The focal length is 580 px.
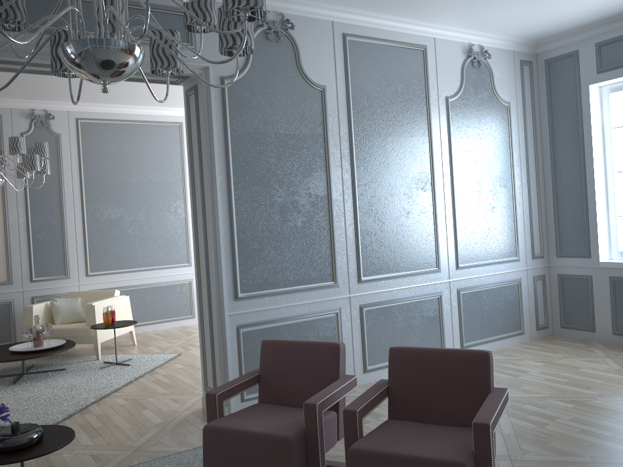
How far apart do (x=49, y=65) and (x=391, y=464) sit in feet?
8.95

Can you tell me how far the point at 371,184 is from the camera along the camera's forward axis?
436cm

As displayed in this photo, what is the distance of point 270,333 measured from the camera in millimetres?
3868

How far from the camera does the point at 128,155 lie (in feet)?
22.9

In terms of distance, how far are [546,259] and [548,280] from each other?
0.63 ft

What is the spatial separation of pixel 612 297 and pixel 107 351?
486 centimetres

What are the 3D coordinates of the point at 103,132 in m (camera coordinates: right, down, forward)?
(-2.46, -1.19, 6.83)

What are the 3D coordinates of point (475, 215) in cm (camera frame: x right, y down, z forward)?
(141, -15, 499)

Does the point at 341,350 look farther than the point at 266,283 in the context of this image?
No

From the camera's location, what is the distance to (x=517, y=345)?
17.1 ft

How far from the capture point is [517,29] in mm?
4964

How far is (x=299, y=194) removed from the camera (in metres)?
4.01

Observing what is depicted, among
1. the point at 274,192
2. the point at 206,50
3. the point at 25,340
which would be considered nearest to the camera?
the point at 206,50

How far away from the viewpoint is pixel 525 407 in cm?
358

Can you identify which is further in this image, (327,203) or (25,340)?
(25,340)

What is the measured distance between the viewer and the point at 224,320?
369 cm

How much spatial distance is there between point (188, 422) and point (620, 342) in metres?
3.67

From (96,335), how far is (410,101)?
12.0 ft

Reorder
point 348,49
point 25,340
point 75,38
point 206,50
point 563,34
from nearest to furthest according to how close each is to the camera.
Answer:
point 75,38, point 206,50, point 348,49, point 563,34, point 25,340

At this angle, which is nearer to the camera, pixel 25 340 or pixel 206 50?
pixel 206 50

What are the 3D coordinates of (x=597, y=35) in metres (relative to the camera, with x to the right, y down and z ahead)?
(2.45, -1.70, 4.99)

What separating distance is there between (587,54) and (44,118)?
18.3 feet

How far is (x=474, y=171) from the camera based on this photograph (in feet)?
16.4
